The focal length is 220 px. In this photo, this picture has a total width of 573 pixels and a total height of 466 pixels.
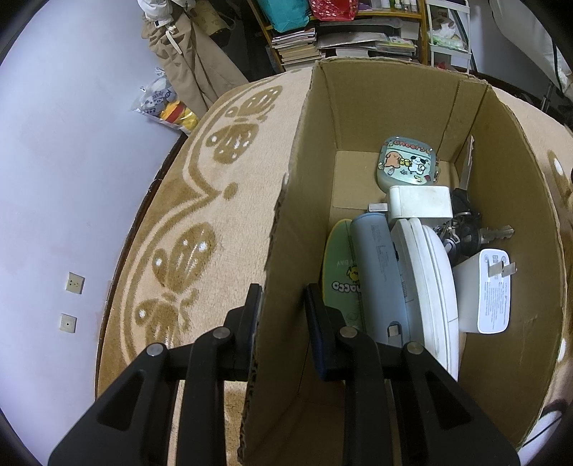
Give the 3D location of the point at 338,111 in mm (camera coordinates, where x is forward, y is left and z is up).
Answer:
(166, -48, 107)

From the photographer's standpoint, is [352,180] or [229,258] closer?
[352,180]

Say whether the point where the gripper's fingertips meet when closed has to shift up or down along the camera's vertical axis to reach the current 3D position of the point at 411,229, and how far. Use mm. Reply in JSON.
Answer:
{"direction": "up", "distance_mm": 38}

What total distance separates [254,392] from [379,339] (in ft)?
0.285

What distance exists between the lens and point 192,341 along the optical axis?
0.653 ft

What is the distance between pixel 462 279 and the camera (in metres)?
0.111

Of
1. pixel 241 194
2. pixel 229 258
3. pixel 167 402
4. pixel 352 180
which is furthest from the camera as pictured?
pixel 241 194

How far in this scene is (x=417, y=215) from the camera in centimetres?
13.0

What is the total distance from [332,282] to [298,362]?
0.065m

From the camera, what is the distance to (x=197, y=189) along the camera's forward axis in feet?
0.963

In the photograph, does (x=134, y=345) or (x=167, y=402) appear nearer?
(x=167, y=402)

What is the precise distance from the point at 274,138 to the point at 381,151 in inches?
5.79

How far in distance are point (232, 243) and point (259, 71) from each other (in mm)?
1074

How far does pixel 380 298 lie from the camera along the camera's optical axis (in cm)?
12.8

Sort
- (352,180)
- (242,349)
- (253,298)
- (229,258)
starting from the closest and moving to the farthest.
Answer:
(242,349) < (253,298) < (352,180) < (229,258)

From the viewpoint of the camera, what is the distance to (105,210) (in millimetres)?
768

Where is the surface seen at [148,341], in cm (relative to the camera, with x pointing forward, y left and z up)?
(22.1, 17.4, -13.7)

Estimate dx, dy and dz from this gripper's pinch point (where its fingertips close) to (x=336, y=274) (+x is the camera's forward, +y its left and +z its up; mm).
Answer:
(34, -41, 4)

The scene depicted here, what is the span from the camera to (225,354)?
69 mm

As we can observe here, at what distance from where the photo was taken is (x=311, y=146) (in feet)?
0.384

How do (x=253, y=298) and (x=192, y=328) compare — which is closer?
(x=253, y=298)

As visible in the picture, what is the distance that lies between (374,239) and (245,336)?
10.8 cm

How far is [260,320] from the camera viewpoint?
0.249 feet

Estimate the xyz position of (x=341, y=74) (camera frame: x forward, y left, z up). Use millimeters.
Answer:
(130, -43, 119)

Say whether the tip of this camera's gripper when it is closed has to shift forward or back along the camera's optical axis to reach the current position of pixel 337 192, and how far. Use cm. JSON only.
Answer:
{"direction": "forward", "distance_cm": 6.8}

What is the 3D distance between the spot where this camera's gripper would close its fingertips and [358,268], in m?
0.058
